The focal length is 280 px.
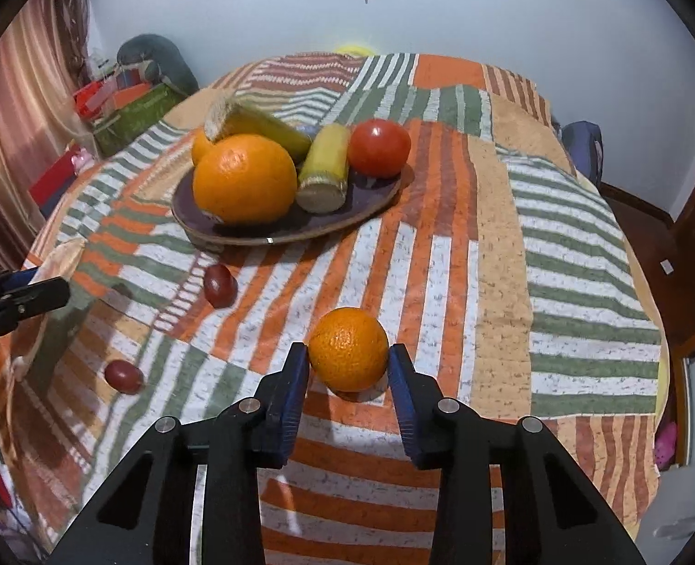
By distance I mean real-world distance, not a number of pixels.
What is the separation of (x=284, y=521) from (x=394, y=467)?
5.5 centimetres

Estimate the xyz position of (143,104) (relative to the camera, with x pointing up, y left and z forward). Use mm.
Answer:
(914, 1041, 953)

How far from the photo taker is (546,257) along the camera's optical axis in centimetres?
15.8

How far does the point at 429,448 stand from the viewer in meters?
0.060

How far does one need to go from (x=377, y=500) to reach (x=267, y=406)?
7.1cm

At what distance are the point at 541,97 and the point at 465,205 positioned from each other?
0.386m

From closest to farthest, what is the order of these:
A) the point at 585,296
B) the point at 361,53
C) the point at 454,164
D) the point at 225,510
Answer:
the point at 225,510
the point at 585,296
the point at 454,164
the point at 361,53

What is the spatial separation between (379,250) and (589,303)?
5.78 inches

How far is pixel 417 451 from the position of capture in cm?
6.1

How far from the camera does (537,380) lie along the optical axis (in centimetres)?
11.9

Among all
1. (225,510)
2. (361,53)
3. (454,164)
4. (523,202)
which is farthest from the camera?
(361,53)

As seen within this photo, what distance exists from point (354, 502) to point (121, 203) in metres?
0.353

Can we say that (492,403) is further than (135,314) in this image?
No

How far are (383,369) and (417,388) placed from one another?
3.3 centimetres

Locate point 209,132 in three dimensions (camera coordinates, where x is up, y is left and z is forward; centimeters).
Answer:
(9.9, 9.1, 15.3)

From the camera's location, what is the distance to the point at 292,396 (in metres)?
0.080

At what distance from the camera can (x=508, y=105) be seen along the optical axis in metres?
0.296

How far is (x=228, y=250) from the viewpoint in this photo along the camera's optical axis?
0.610ft

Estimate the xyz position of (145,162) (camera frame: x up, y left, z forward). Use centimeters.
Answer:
(17.1, 28.6, 30.1)

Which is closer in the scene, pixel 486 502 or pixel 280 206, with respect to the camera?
pixel 486 502

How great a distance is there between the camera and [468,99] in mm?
287

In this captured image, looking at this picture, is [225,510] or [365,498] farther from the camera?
[365,498]

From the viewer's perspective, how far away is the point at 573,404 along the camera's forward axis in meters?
0.107
